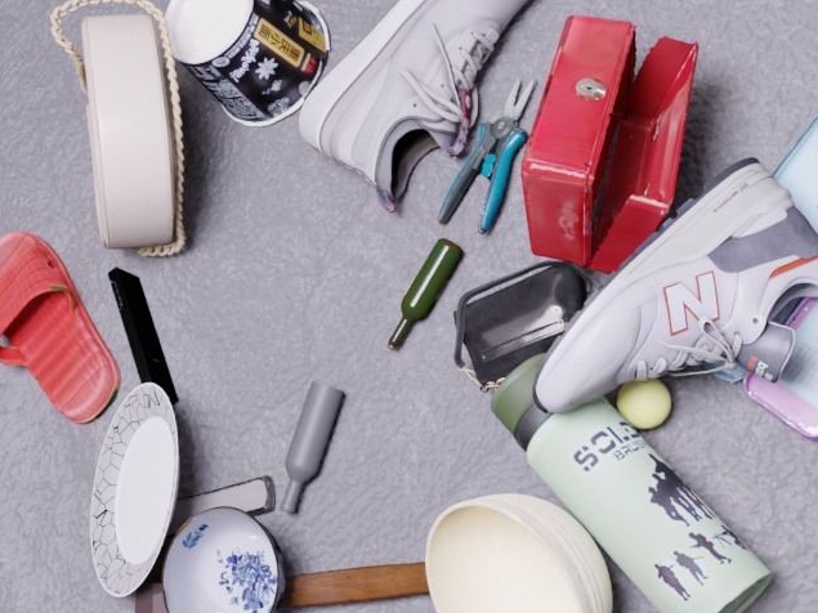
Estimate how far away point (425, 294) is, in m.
1.00
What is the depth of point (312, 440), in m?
1.00
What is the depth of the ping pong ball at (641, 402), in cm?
88.5
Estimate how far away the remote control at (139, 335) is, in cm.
113.8
